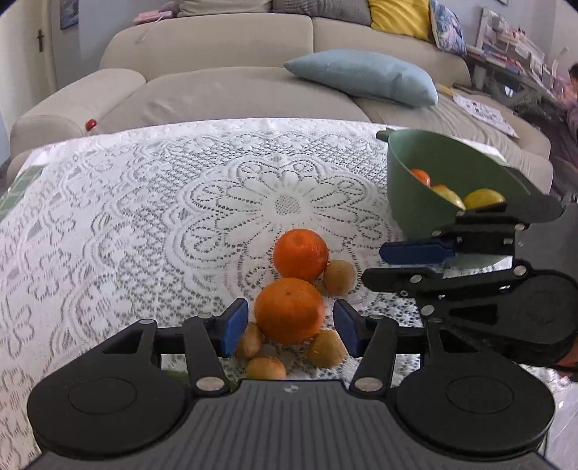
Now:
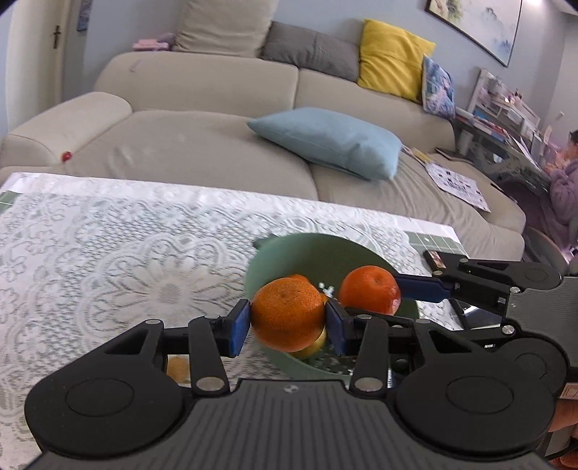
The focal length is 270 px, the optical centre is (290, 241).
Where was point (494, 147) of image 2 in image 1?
[506, 81]
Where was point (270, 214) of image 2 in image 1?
[346, 133]
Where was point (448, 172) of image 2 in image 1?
[474, 103]
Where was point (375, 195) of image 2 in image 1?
[422, 120]
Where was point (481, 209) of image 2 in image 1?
[511, 135]
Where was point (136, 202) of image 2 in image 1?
[200, 136]
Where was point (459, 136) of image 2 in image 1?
[473, 72]
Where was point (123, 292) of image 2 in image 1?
[226, 214]
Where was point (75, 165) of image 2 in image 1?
[105, 128]
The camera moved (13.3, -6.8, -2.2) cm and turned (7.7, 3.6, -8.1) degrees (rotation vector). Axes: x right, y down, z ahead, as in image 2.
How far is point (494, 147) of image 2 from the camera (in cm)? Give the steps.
Match in image 1: (506, 81)
Lens distortion: too large to triangulate
Depth ≈ 120.8 cm
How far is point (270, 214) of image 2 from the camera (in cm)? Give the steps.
Match in image 1: (346, 133)
Lens distortion: too large to triangulate
Depth ≈ 50.9 cm
